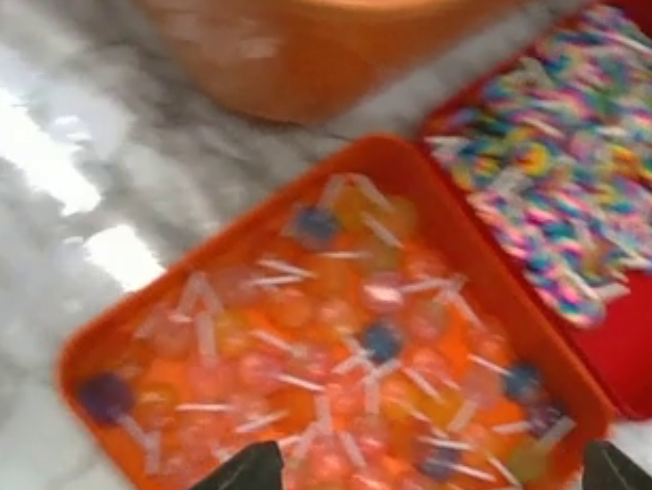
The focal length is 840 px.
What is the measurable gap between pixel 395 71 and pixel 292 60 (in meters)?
0.078

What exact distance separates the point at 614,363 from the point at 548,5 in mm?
201

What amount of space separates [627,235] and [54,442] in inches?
12.06

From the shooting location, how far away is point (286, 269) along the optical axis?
1.350ft

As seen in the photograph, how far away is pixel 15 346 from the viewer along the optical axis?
1.296 ft

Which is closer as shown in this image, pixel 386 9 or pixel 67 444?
pixel 386 9

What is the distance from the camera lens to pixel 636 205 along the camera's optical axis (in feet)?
1.485

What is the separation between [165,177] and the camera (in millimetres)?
425

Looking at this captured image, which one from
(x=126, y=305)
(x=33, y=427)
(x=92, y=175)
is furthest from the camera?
(x=92, y=175)

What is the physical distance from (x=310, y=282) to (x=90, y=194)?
108mm

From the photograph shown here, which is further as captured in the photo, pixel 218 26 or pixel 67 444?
pixel 67 444

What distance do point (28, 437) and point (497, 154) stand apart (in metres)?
0.259

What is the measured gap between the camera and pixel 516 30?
464 millimetres

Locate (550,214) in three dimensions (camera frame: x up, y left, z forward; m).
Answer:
(0.017, -0.118, 0.434)

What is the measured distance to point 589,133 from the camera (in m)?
0.441

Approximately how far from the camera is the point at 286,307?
0.409 metres

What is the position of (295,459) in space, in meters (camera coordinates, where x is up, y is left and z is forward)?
(-0.101, 0.015, 0.393)

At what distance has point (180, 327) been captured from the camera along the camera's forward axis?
399 millimetres

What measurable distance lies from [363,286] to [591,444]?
0.915 ft

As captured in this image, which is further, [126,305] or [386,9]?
[126,305]

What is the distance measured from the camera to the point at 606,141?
447mm

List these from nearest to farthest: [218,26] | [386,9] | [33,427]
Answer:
[386,9]
[218,26]
[33,427]

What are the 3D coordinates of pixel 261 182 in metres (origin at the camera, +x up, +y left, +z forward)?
(0.030, 0.031, 0.432)
